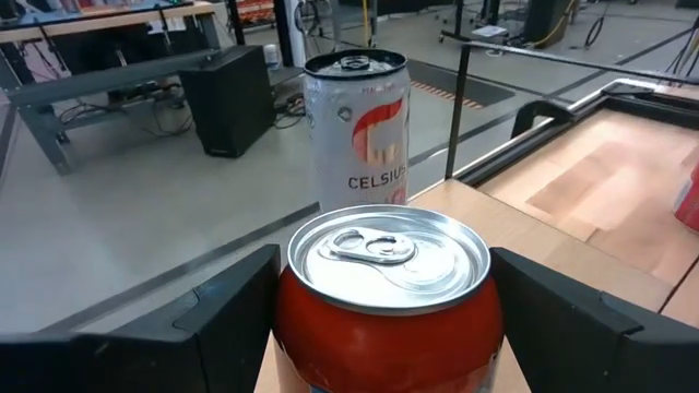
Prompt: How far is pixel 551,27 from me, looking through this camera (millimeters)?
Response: About 3754 millimeters

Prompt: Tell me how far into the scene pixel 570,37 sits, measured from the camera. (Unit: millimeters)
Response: About 4003 millimeters

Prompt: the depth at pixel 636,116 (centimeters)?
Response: About 55.9 centimeters

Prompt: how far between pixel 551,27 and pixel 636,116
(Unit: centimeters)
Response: About 399.2 centimeters

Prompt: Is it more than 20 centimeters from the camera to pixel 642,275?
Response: Yes

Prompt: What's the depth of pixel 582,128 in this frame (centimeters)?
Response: About 53.7 centimeters

